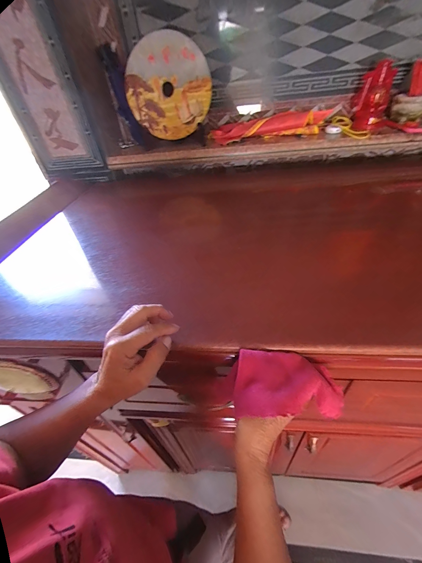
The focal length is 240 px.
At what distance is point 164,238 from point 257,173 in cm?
46.9

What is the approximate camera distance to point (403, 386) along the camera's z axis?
1.248 ft

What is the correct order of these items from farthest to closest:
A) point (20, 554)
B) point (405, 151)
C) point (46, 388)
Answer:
point (405, 151)
point (46, 388)
point (20, 554)

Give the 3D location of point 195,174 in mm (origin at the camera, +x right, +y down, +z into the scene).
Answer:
(-58, -390, 896)

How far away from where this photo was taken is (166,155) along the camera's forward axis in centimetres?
78.4

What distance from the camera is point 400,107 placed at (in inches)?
28.16

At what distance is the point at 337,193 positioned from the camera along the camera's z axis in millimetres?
937

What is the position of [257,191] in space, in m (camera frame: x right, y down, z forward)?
(0.175, -0.339, 0.926)

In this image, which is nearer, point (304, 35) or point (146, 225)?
point (304, 35)

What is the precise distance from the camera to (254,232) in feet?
3.622

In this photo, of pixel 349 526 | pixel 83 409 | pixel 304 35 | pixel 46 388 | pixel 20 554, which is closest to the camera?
pixel 20 554

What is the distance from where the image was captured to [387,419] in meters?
0.476

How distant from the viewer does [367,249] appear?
1078mm

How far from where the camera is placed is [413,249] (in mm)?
988

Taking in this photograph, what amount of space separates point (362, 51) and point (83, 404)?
1.051m

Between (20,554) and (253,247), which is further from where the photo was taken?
(253,247)

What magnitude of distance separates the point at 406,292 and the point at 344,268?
0.832 ft

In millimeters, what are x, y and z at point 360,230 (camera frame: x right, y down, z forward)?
(644, -220, 1056)

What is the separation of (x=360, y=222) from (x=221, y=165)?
0.642 meters

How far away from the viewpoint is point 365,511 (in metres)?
0.933

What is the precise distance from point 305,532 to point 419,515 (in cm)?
43.5

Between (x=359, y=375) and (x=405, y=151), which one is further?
(x=405, y=151)

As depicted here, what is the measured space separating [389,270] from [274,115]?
2.602 feet
